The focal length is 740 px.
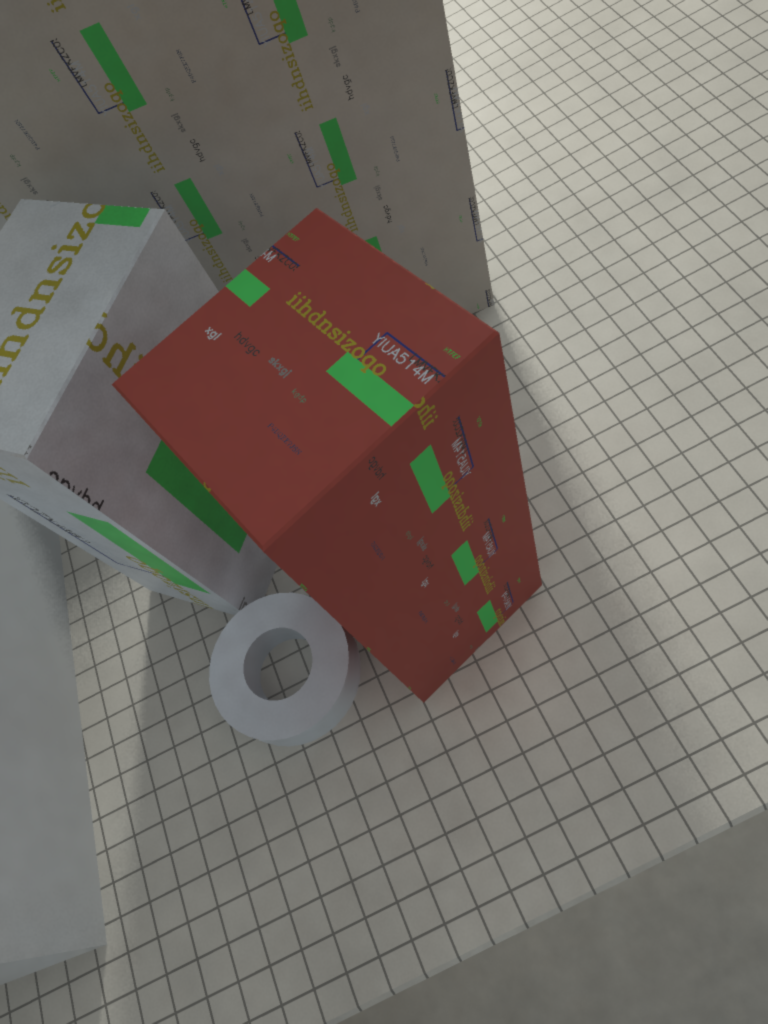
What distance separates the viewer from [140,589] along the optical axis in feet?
1.235

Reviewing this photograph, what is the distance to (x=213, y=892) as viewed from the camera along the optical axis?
0.306 m

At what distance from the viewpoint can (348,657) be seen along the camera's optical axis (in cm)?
31.4

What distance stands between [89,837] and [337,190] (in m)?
0.300

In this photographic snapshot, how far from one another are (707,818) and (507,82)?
1.419 feet

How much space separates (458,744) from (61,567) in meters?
0.230

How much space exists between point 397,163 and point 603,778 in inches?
10.30

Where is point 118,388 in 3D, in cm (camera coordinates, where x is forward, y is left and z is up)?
(19.0, 6.8, 3.2)

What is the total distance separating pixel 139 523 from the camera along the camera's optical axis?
0.853 feet

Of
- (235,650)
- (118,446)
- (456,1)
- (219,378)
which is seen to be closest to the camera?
(219,378)

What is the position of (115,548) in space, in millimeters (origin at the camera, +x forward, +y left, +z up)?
(295, 107, -15)

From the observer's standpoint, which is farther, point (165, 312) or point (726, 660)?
point (726, 660)

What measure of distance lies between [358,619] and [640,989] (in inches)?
31.45

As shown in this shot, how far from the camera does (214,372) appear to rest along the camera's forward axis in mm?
184

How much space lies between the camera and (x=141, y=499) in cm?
25.8

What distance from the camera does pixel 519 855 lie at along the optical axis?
28.4 cm

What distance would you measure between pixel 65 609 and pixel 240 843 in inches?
6.03

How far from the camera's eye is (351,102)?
27.8 cm

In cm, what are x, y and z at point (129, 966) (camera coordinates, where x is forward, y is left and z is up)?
(30.2, 10.4, -18.6)

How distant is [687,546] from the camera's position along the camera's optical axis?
0.317 m

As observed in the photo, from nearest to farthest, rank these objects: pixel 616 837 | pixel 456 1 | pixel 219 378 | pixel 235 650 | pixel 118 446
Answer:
pixel 219 378, pixel 118 446, pixel 616 837, pixel 235 650, pixel 456 1

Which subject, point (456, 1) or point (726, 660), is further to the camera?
point (456, 1)
